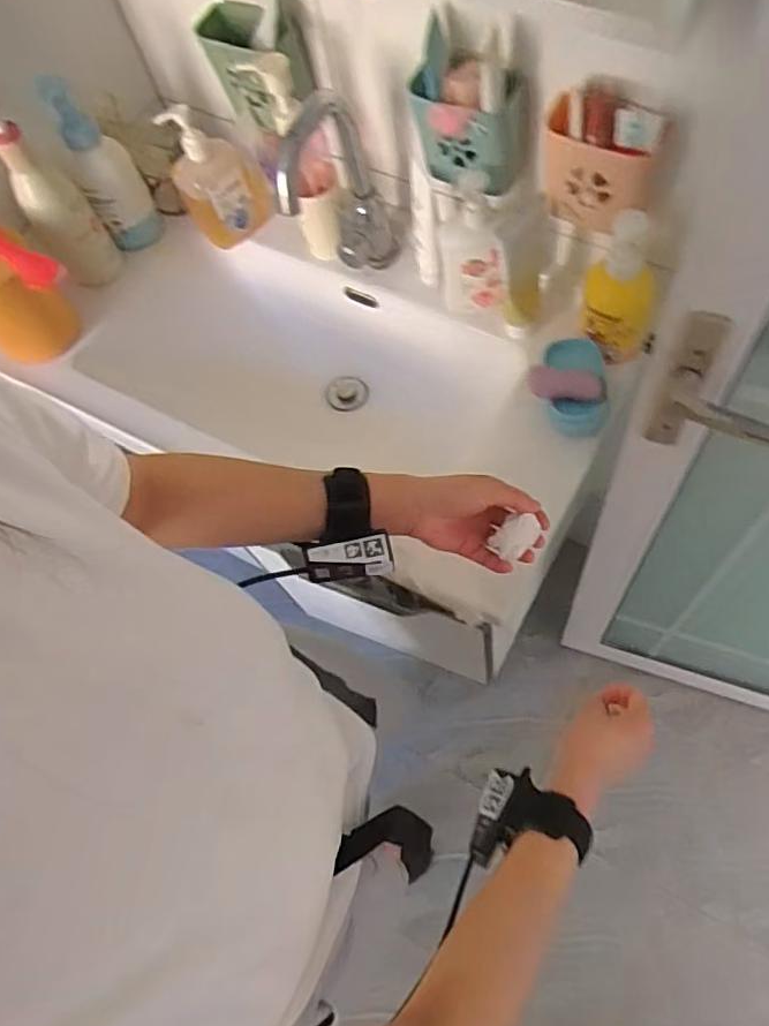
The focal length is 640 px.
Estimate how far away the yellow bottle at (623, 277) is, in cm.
74.3
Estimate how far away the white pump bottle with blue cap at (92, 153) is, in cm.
85.2
